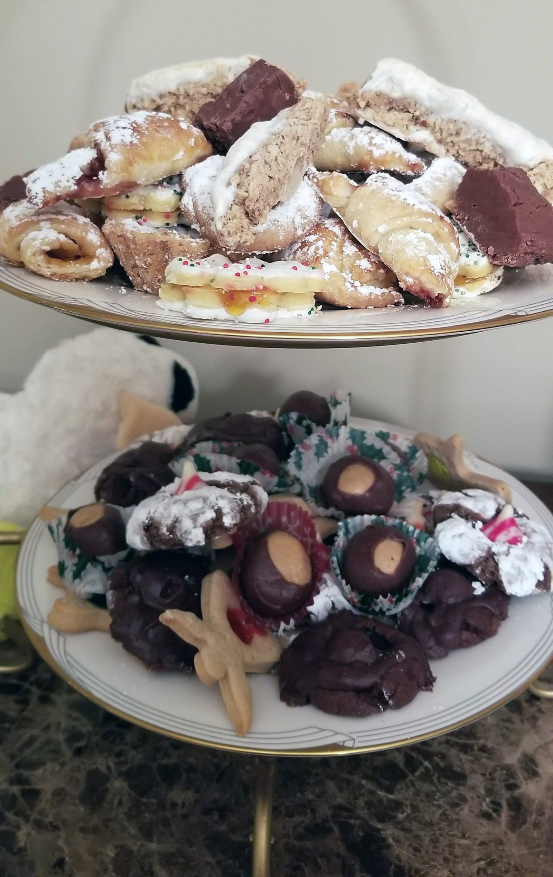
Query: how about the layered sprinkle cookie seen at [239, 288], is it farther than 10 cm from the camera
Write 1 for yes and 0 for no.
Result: 1
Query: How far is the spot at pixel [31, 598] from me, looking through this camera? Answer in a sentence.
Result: It's 35.3 cm away.
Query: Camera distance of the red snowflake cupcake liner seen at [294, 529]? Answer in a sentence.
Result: I'd say 34.6 cm.
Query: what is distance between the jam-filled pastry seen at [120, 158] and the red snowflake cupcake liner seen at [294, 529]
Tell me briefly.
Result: Estimated: 15.5 cm.
